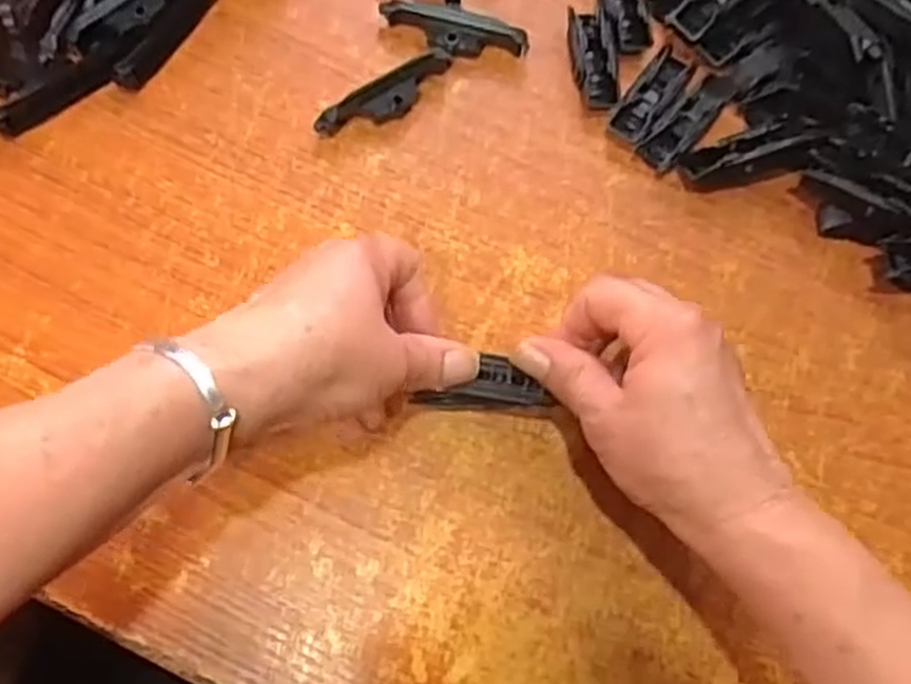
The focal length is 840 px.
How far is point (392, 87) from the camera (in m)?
0.438
